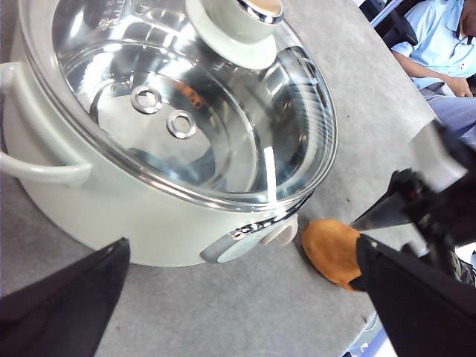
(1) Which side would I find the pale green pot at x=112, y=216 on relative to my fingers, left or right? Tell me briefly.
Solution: From what I can see, left.
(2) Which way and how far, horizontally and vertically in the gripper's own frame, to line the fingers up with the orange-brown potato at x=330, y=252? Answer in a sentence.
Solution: Move 9.3 cm to the right and 13.2 cm down.
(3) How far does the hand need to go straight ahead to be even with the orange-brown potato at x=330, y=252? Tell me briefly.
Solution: Approximately 21.1 cm.
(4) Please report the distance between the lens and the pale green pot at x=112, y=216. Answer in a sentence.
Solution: I'd say 20.9 cm.
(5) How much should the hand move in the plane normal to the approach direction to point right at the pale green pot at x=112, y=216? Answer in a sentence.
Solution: The alignment correction needed for the pale green pot at x=112, y=216 in the gripper's frame is 8.2 cm to the left and 2.4 cm down.
